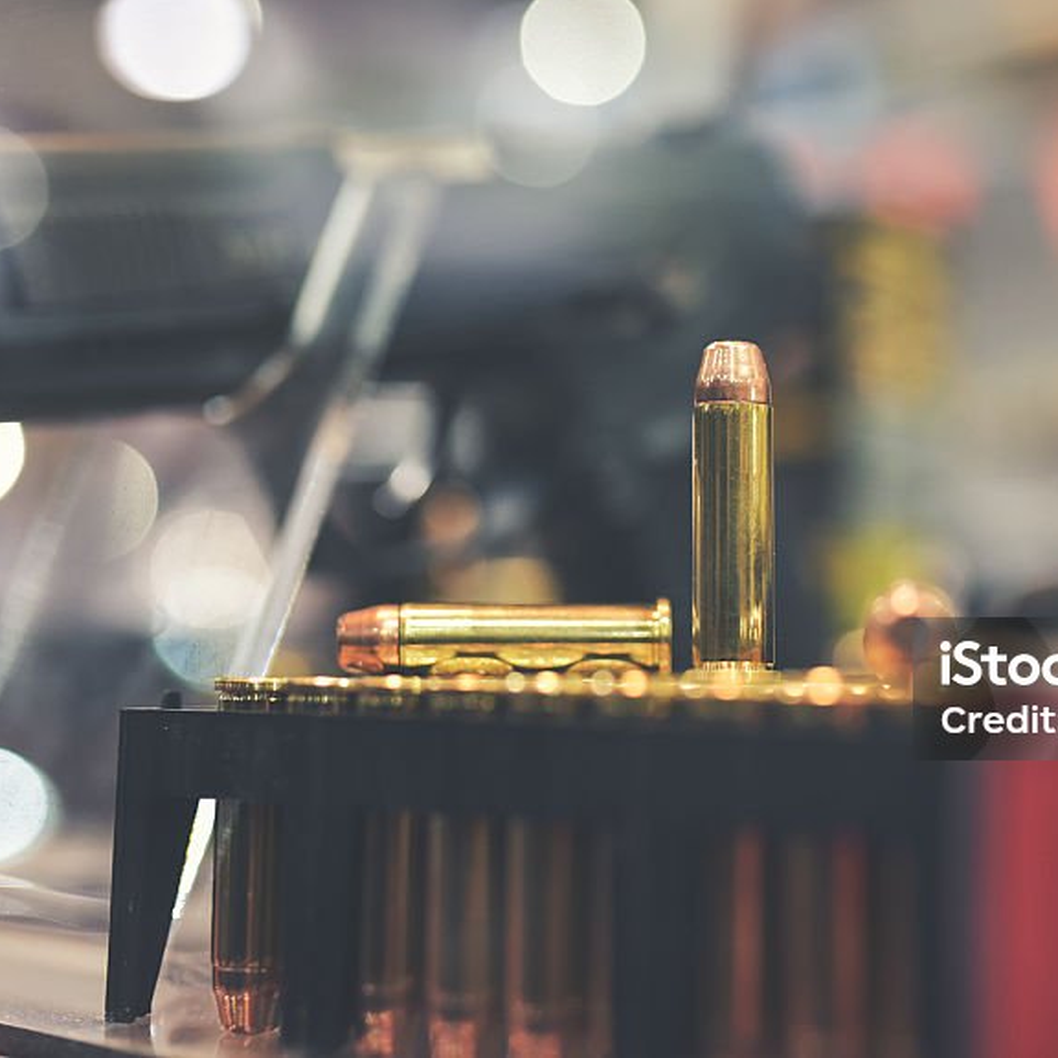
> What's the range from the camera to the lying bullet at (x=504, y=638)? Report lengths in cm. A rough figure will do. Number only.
22
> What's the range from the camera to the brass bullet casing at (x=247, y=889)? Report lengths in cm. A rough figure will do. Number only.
22
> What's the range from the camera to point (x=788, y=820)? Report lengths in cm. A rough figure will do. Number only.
18
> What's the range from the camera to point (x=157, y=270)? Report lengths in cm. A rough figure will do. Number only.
34
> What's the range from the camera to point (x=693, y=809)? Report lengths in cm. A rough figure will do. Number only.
19
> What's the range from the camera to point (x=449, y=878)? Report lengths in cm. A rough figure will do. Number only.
21
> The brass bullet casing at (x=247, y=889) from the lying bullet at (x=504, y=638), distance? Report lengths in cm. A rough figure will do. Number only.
4
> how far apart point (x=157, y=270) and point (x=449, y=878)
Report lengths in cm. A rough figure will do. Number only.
17
